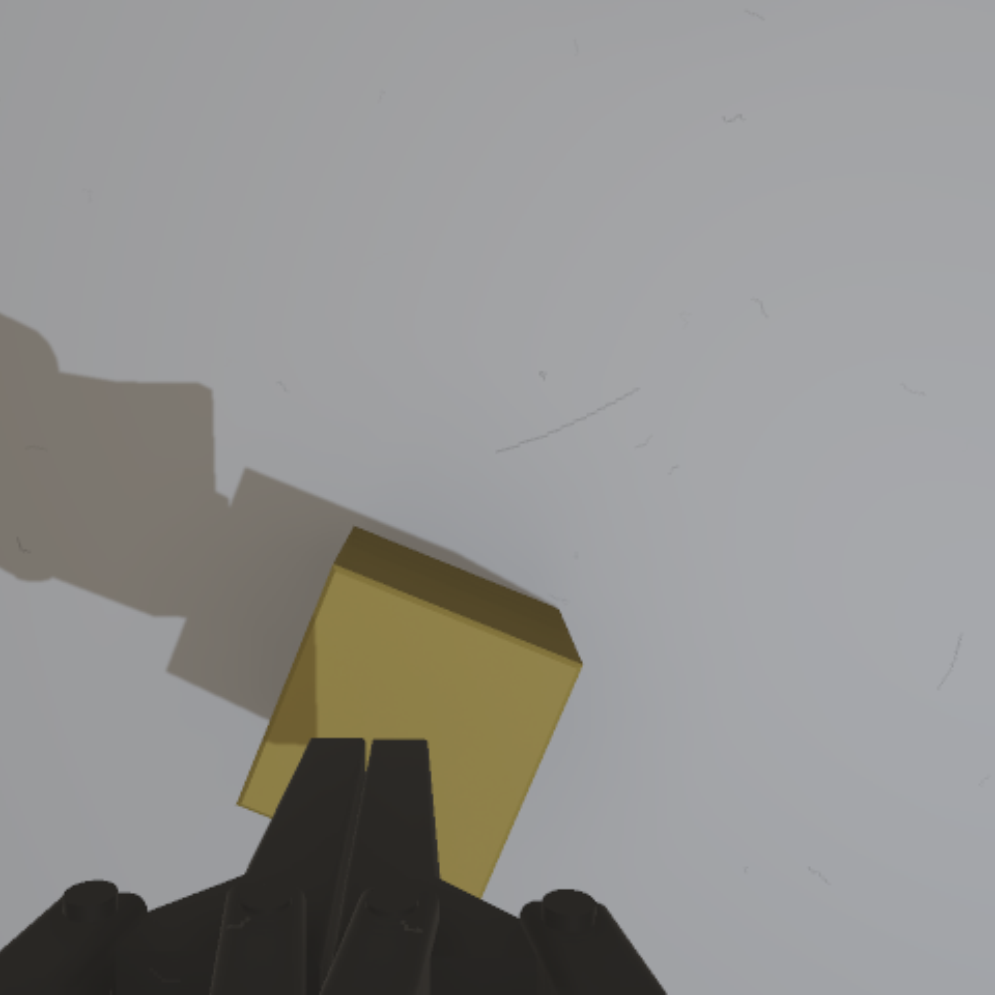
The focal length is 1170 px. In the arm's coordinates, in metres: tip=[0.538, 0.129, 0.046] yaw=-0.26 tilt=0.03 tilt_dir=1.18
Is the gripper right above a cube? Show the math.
Cube: at (432, 683)
Where the gripper would land: (384, 731)
Gap right in the image ~ 0.007 m
Gap up in the image ~ 0.008 m
Image right, in the arm's axes = (cos(yaw), sin(yaw)) = (cos(-0.26), sin(-0.26)) = (0.966, -0.257)
Image up, in the arm's axes = (-sin(yaw), cos(yaw)) = (0.257, 0.966)
Move = gap right * image right + gap up * image up = 0.007 * (0.966, -0.257) + 0.008 * (0.257, 0.966) = (0.009, 0.006) m
New position = tip + move = (0.538, 0.129) + (0.009, 0.006) = (0.547, 0.135) m
Length of the move = sqrt(0.009**2 + 0.006**2) = 0.011 m
Lined up (within 0.02 m)? 0.011 < 0.02, so yes
